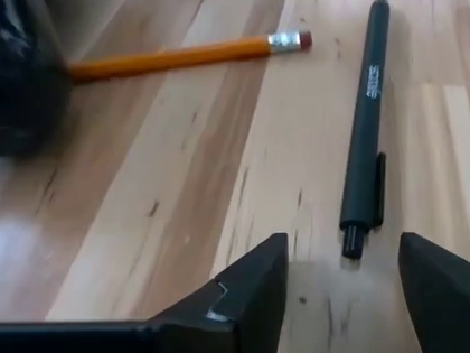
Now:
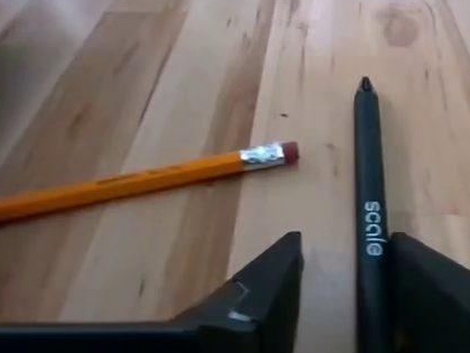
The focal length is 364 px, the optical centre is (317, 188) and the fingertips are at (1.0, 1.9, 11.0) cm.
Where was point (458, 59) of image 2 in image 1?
out of view
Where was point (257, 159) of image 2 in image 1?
[280, 43]
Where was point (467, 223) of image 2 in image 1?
[437, 90]
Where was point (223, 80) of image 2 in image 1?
out of view
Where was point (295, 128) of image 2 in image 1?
[310, 28]
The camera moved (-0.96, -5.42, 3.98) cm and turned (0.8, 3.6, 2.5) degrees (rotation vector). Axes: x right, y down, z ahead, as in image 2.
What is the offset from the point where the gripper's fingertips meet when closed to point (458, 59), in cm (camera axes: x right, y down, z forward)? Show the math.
In image 1: out of view, so can't triangulate
Estimated depth: about 16.9 cm
Right of the camera = (x - centre x) * depth / focal length = (458 - 317) * 16.9 / 364 = 6.5 cm
Down from the camera = (y - centre y) * depth / focal length = (59 - 188) * 16.9 / 364 = -6.0 cm
Offset = (right, down, depth) - fingertips = (6.5, -6.0, 16.9) - (1.0, 1.9, 11.0) = (5.5, -7.9, 5.9) cm
Between the fingers? no
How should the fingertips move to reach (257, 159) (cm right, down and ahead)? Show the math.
In image 1: (280, 43)
Lens distortion: small
With the camera's turn undone = (280, 43) rotated by (-0.8, -3.6, -2.5) degrees = (251, 50)
Disparity in y = 50 - 159 = -109 px
Pixels from centre = 50 - 188 = -138 px
Depth = (focal length * move down - pixels from centre * move ahead) / disparity = (364 * (-5.42) - (-138) * 3.98) / (-109) = (-1972.88 - (-549.24)) / (-109) = -1423.64 / (-109) = 13.1 cm
Right of the camera = (x - centre x) * depth / focal length = (257 - 317) * 13.1 / 364 = -2.2 cm
Down from the camera = (y - centre y) * depth / focal length = (159 - 188) * 13.1 / 364 = -1.0 cm
Offset = (right, down, depth) - fingertips = (-2.2, -1.0, 13.1) - (1.0, 1.9, 11.0) = (-3.2, -2.9, 2.1) cm
Between the fingers? no
